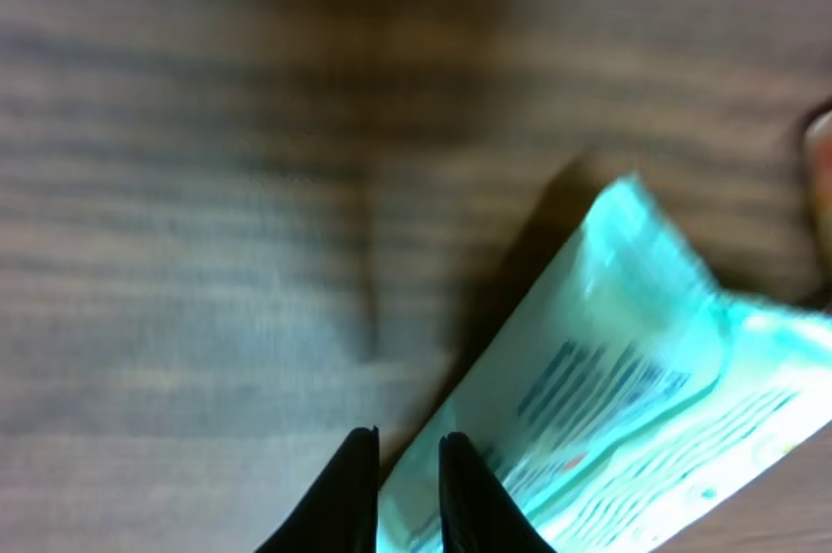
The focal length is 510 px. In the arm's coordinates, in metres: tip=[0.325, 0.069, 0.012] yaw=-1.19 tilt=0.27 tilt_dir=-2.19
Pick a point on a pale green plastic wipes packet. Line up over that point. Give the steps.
Pale green plastic wipes packet: at (652, 381)
Spot straight below the gripper: (400, 375)
Gap right in the image ≈ 0.051 m
Gap up in the image ≈ 0.006 m
Image right, in the arm's axes = (cos(yaw), sin(yaw)) = (cos(-1.19), sin(-1.19)) = (0.372, -0.928)
Image up, in the arm's axes = (-sin(yaw), cos(yaw)) = (0.928, 0.372)
Move = gap right × image right + gap up × image up = 0.051 × (0.372, -0.928) + 0.006 × (0.928, 0.372) = (0.025, -0.045) m
Goal = tip + move = (0.325, 0.069) + (0.025, -0.045) = (0.350, 0.024) m
Length of the move = √(0.025² + (-0.045)²) = 0.051 m
Lined up to begin with (within 0.02 m)? 0.051 ≥ 0.02, so no
